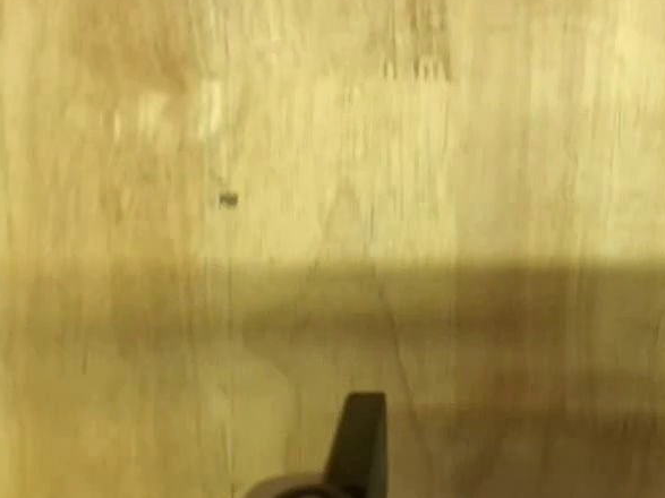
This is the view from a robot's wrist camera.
Looking at point (374, 424) and point (561, 354), what sits nearer the lens is point (374, 424).
The camera is separated from point (271, 402) by 0.281 m.
In this image, the depth of point (145, 241) is roughly 0.286 m.
From the lens, point (557, 486) is about 0.263 m away.
Point (364, 466) lies at roughly 0.125 m from the camera.
In this image, the depth of point (34, 457) is roughly 0.298 m.
